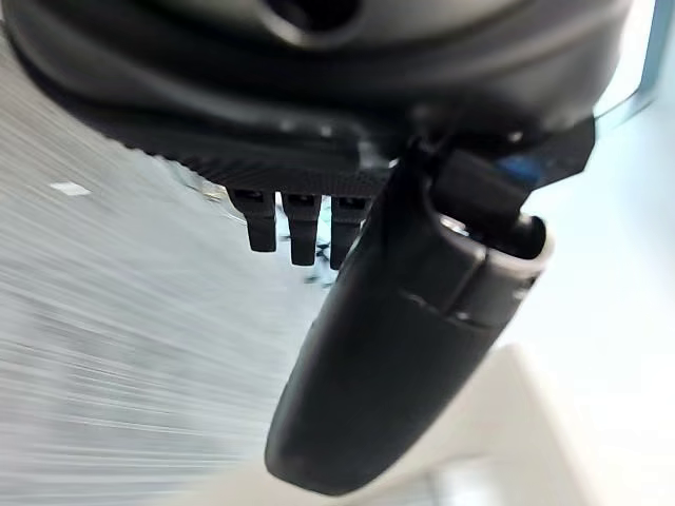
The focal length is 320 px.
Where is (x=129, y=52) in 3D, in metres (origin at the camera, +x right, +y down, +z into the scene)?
(-0.031, -0.030, 0.045)

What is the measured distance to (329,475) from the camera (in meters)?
0.085

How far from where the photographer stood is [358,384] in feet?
0.234

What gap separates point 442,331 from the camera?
0.063m

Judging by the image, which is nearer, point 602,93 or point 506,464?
point 602,93

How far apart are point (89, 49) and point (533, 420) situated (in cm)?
27.9

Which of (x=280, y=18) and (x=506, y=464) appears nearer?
(x=280, y=18)

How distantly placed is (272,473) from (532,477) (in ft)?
0.692

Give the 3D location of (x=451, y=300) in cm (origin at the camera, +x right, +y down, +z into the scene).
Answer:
(1.9, 0.7, 6.0)

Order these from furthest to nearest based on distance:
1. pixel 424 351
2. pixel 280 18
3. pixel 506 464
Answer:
pixel 506 464 > pixel 424 351 > pixel 280 18

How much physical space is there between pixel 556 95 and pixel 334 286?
53mm

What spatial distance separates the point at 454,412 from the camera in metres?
0.257

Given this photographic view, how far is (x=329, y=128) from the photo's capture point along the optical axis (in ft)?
0.177

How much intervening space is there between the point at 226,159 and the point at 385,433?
0.231 feet

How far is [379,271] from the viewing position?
0.063 m

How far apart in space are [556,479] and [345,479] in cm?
19.8

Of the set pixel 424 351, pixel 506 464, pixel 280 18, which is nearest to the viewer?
pixel 280 18

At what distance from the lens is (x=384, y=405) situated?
0.072 metres

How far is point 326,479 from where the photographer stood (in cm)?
8.6

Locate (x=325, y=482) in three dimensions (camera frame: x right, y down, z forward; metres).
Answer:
(-0.007, 0.059, 0.087)

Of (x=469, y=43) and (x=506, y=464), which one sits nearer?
(x=469, y=43)

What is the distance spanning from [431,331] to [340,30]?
0.171 feet

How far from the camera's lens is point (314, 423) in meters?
0.079
